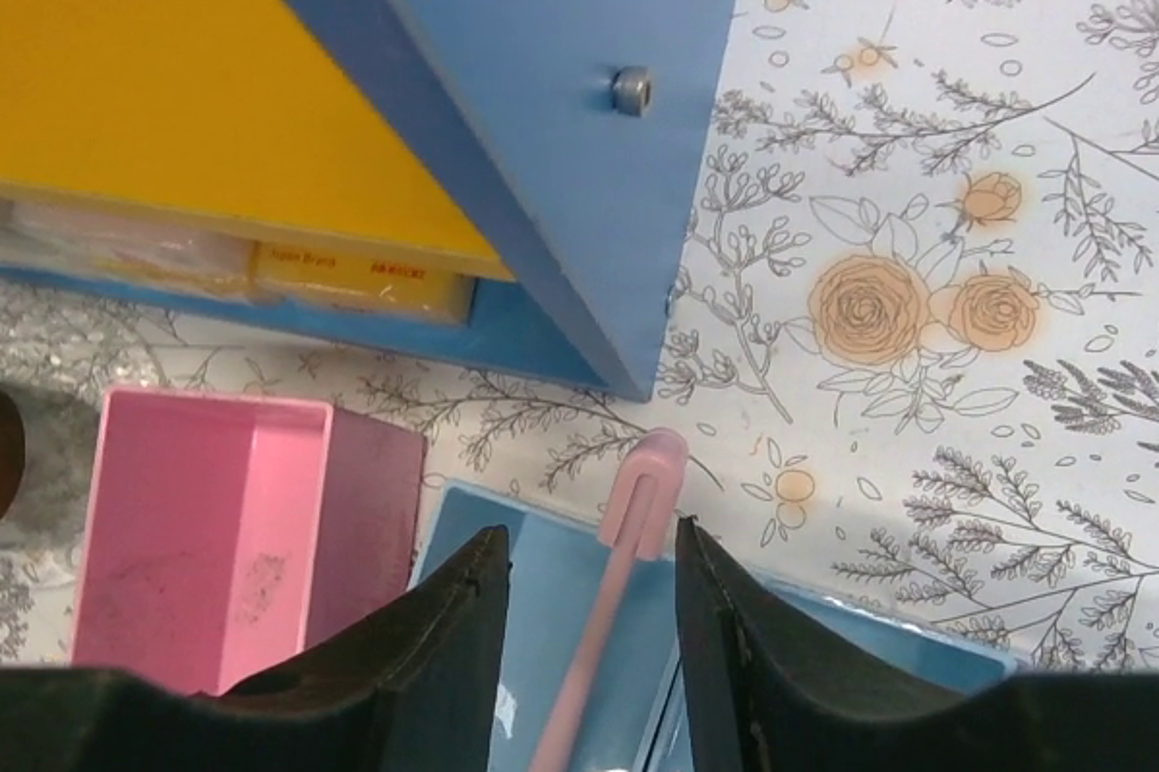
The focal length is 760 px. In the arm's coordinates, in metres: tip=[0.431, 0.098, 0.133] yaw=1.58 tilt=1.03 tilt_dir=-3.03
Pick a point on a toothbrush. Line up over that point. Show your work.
Toothbrush: pixel (647, 486)
Going straight down, the gripper lands at: (617, 546)
Offset right in the image ≈ 0.008 m
Offset up in the image ≈ 0.013 m
Image right, in the arm's axes = (cos(yaw), sin(yaw)) = (cos(1.58), sin(1.58)) = (-0.009, 1.000)
Image up, in the arm's axes = (-sin(yaw), cos(yaw)) = (-1.000, -0.009)
Move = offset right * image right + offset up * image up = 0.008 * (-0.009, 1.000) + 0.013 * (-1.000, -0.009) = (-0.013, 0.008) m
Target = tip + move = (0.431, 0.098) + (-0.013, 0.008) = (0.418, 0.106) m
Length of the move = sqrt((-0.013)^2 + 0.008^2) = 0.015 m
Lined up before moving (within 0.02 m)? 0.015 < 0.02, so yes
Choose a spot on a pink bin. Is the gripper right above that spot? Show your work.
Pink bin: pixel (252, 523)
Going straight down, the gripper lands at: (617, 546)
Offset right in the image ≈ -0.150 m
Offset up in the image ≈ 0.009 m
Image right, in the arm's axes = (cos(yaw), sin(yaw)) = (cos(1.58), sin(1.58)) = (-0.009, 1.000)
Image up, in the arm's axes = (-sin(yaw), cos(yaw)) = (-1.000, -0.009)
Move = offset right * image right + offset up * image up = -0.150 * (-0.009, 1.000) + 0.009 * (-1.000, -0.009) = (-0.008, -0.150) m
Target = tip + move = (0.431, 0.098) + (-0.008, -0.150) = (0.423, -0.052) m
Length of the move = sqrt((-0.008)^2 + (-0.150)^2) = 0.150 m
Lined up (within 0.02 m)? 0.150 >= 0.02, so no
